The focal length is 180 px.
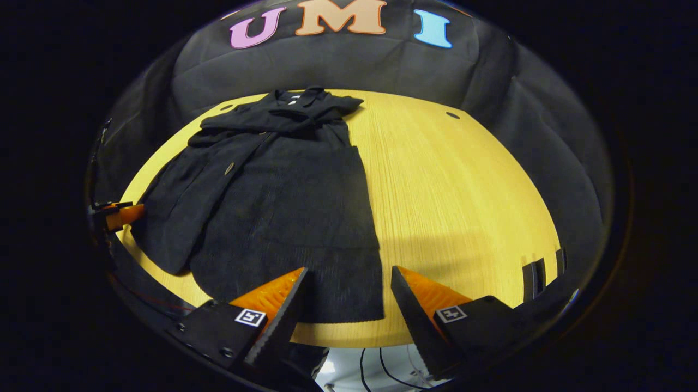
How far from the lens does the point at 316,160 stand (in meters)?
0.246

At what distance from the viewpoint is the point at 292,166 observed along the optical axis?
0.236 m

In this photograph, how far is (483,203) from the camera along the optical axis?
0.225 m

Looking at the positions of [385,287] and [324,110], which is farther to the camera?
[324,110]

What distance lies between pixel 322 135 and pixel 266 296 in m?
0.294

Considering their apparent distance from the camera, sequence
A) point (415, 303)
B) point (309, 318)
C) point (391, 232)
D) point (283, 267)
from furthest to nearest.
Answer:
point (391, 232), point (283, 267), point (309, 318), point (415, 303)

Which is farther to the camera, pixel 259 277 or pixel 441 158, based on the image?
pixel 441 158

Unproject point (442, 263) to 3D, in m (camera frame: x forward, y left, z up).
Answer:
(0.166, -0.104, -0.061)

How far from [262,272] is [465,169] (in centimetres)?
36.9

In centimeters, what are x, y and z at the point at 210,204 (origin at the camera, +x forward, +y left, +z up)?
(18.0, 17.0, 1.3)

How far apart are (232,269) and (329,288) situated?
101mm

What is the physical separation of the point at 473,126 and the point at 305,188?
2.159 ft

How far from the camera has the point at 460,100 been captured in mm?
523

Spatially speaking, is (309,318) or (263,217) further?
(263,217)

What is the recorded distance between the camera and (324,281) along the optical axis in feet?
0.489

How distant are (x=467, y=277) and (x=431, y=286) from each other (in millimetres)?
92

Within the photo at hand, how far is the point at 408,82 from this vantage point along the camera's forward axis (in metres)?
0.519

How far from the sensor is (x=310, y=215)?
0.624 ft

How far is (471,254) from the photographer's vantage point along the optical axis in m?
0.172

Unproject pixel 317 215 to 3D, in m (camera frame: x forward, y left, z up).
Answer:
(0.191, 0.029, -0.002)

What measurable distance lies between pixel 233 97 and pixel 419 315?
1.060 metres

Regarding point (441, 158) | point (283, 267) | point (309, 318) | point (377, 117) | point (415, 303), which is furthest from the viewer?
point (377, 117)

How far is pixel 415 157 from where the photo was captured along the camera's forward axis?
0.921ft
